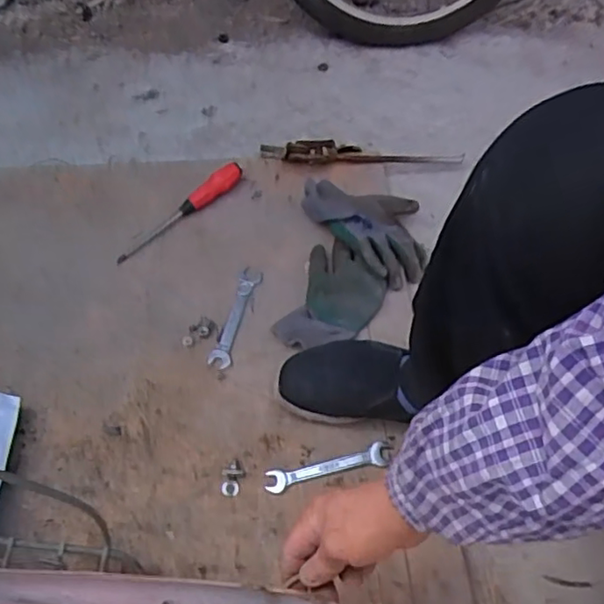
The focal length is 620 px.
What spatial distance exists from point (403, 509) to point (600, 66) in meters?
1.104

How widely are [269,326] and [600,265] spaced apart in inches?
20.77

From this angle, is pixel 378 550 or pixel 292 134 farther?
pixel 292 134

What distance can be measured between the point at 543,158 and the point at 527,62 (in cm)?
98.5

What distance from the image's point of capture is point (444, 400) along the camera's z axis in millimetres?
400

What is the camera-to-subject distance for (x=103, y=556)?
1.993ft

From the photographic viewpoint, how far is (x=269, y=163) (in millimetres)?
969

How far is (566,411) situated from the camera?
1.039ft

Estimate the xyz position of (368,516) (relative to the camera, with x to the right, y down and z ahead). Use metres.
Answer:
(0.051, 0.165, 0.469)

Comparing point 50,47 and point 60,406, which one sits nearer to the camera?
point 60,406

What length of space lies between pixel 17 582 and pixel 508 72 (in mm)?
1129

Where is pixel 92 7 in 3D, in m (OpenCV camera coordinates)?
(-0.396, -0.555, 1.194)

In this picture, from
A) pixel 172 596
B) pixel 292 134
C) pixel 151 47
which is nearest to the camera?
pixel 172 596

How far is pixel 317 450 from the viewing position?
2.352ft

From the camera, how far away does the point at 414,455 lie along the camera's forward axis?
0.410m

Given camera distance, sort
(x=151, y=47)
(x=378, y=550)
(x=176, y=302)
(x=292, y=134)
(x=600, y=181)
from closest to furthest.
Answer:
(x=600, y=181) → (x=378, y=550) → (x=176, y=302) → (x=292, y=134) → (x=151, y=47)

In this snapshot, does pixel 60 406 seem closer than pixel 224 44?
Yes

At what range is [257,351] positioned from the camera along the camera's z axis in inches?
31.14

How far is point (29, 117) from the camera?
1042 millimetres

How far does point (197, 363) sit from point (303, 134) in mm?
463

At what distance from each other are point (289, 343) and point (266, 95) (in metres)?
0.527

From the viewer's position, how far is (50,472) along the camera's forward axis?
0.695 metres

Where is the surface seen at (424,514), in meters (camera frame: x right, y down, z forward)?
(0.084, 0.146, 0.420)
